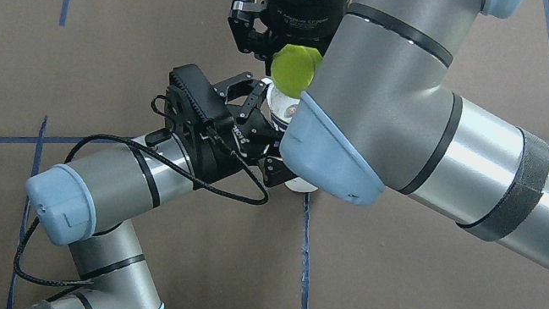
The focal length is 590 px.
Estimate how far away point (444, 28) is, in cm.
35.2
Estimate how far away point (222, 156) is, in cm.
63.0
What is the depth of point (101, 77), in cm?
93.3
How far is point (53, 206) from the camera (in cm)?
55.6
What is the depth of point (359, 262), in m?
0.83
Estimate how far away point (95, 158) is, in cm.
58.9
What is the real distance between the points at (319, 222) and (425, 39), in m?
0.52
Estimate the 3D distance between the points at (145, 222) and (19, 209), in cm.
18.2
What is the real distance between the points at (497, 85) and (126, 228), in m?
0.60
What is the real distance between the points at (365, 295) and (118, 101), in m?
0.48
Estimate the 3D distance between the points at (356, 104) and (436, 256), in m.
0.51
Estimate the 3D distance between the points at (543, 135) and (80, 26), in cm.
75.6
